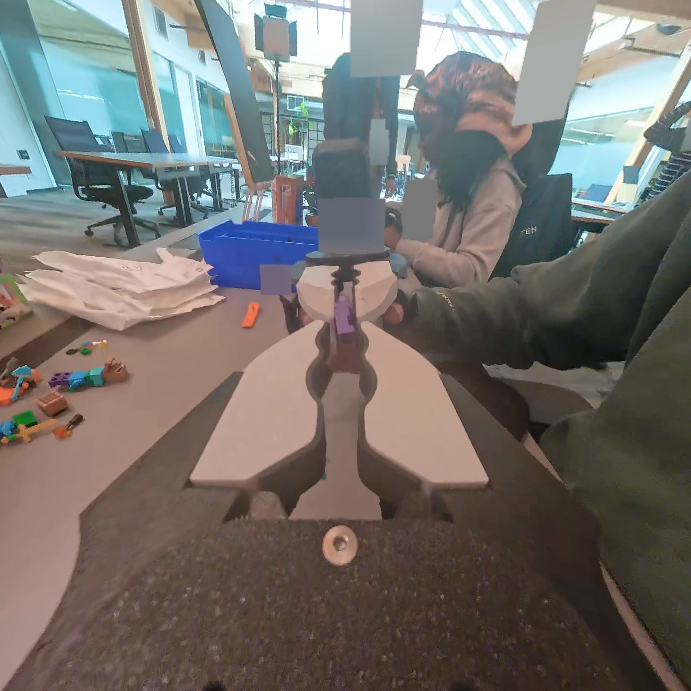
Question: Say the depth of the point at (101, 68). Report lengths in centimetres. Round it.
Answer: 436cm

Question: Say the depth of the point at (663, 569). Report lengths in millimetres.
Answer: 191mm

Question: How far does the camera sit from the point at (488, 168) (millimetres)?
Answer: 765mm

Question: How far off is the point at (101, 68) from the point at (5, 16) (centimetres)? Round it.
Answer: 95cm

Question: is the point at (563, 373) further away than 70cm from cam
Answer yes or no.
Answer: Yes

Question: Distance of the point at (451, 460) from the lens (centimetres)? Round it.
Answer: 7cm

